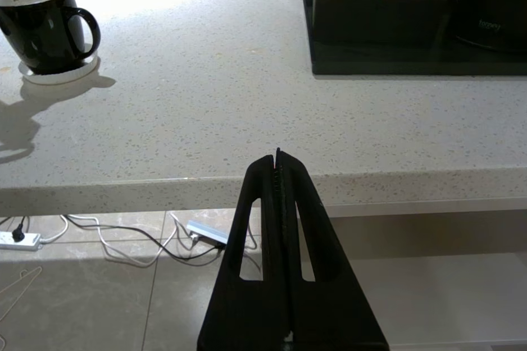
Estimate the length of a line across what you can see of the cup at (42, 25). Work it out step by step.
Actual size: about 8.9 cm
Opposite edges: (11, 45), (76, 5)
Size in the image = sqrt((76 - 11)^2 + (45 - 5)^2) = 76 px
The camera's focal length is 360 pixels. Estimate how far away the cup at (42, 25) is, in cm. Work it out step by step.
Depth = focal length * actual size / size in the image = 360 * 8.9 / 76 = 42.2 cm
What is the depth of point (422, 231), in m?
0.742
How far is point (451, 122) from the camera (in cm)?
35.4
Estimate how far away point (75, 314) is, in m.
1.089
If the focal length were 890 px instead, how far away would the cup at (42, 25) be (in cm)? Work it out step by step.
Depth = focal length * actual size / size in the image = 890 * 8.9 / 76 = 104.2 cm
